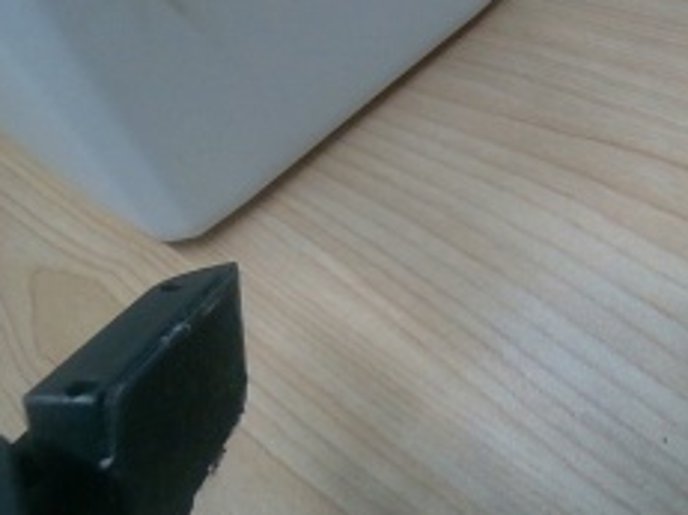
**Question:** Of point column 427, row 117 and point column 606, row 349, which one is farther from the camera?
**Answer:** point column 427, row 117

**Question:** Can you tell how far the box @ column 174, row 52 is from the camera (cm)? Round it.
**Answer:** 15

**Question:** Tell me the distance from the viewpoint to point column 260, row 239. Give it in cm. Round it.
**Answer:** 18

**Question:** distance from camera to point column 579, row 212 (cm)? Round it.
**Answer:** 15

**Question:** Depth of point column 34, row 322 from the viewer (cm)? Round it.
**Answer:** 18

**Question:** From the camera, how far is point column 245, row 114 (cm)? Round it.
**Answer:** 17

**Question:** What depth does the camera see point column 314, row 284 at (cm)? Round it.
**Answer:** 16

